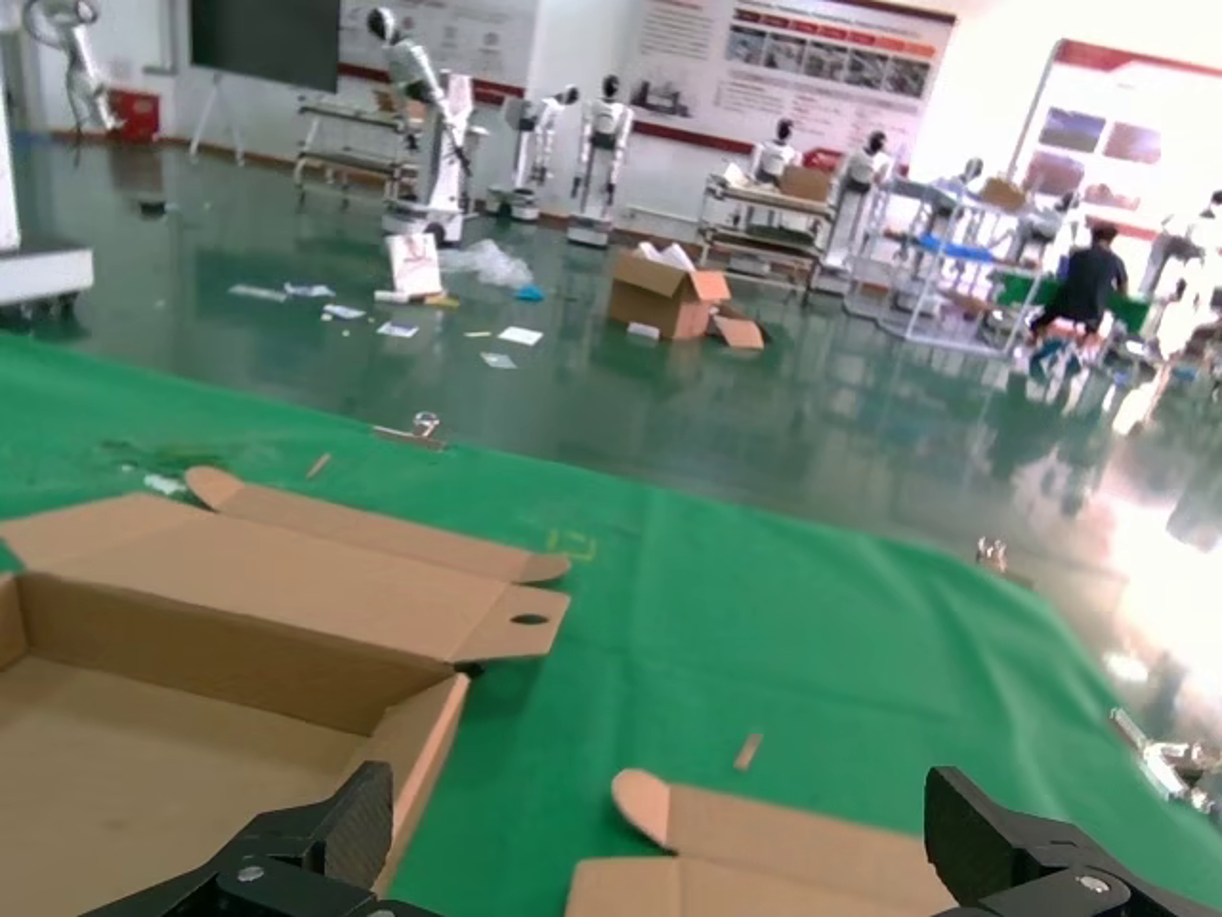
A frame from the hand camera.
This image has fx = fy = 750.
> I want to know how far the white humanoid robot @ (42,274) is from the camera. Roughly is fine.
~104 in
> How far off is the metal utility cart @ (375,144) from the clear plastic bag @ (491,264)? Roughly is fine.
~78 in
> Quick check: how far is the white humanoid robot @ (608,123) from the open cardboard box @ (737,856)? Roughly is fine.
~246 in
